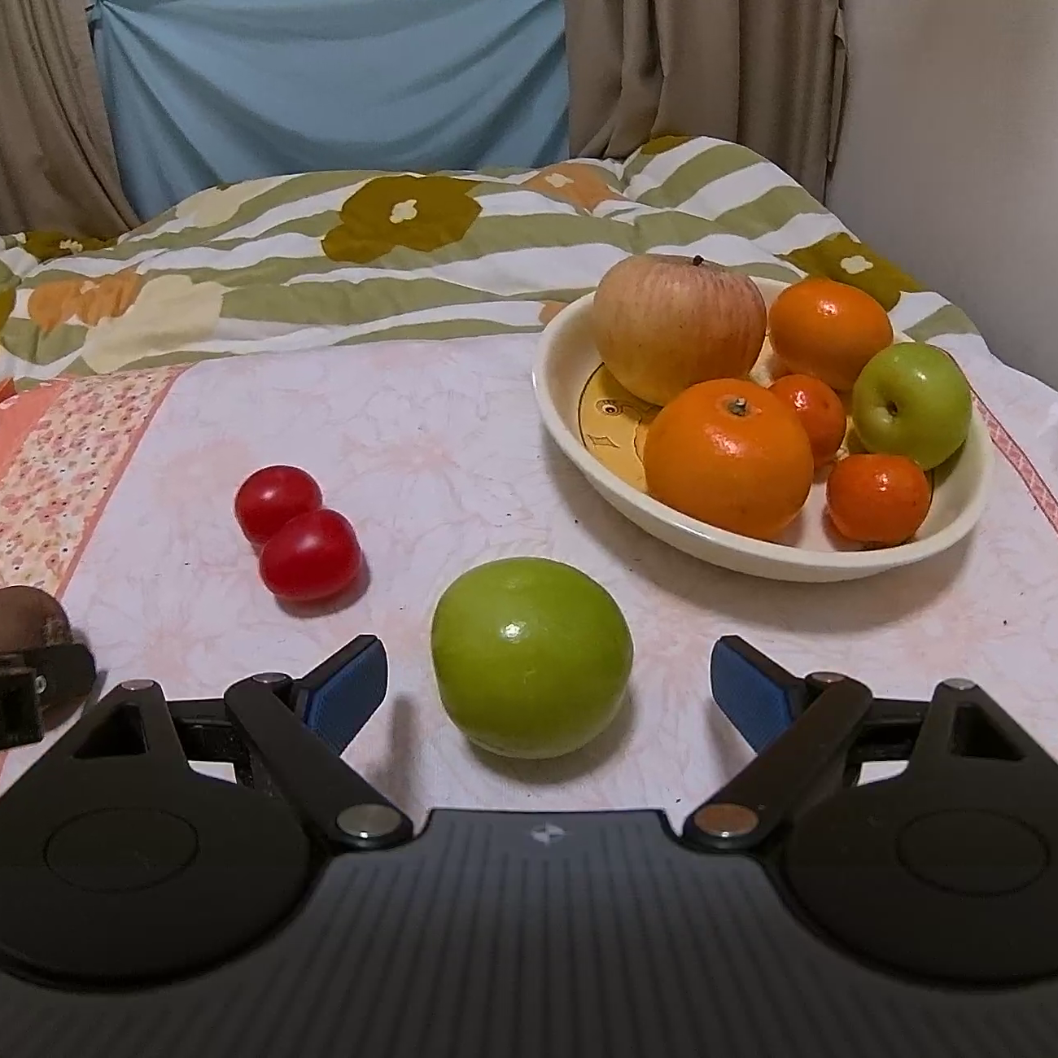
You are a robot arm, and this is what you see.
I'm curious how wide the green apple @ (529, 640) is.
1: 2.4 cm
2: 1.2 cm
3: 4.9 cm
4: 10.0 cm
3
